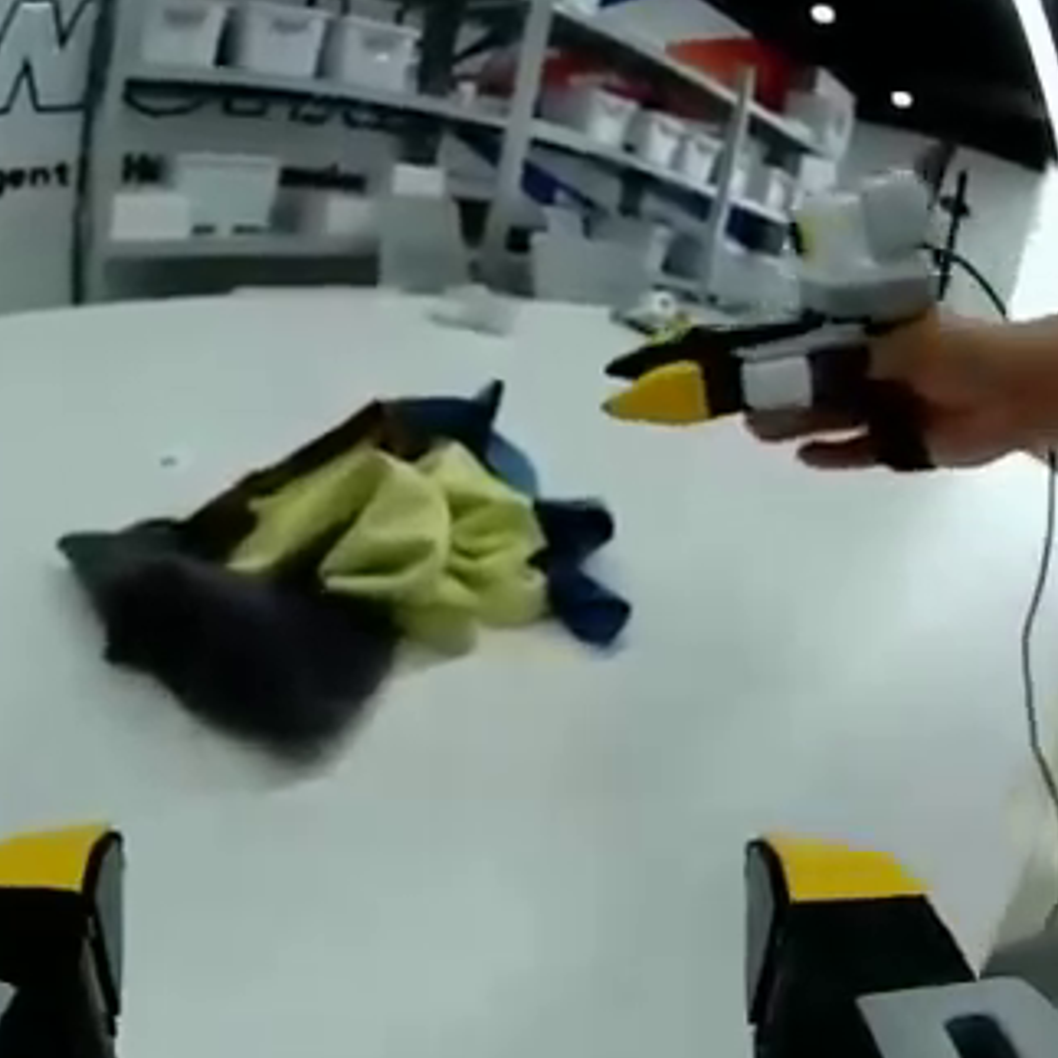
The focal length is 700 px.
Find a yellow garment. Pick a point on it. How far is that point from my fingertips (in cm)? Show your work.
Where the fingertips would meet: pixel (428, 804), depth ≈ 12.4 cm
Yellow garment: pixel (440, 538), depth ≈ 35.6 cm
Forward = object depth − fingertip depth = 35.6 − 12.4 = 23.2 cm
Right of the fingertips ≈ 0.2 cm
Down from the fingertips ≈ -4.9 cm
Straight-line distance = √(forward² + right² + down²) = √(23.2² + 0.2² + (-4.9)²) = 23.7 cm
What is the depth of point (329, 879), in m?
0.238
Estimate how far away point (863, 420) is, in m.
0.317
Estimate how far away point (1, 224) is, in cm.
196.3
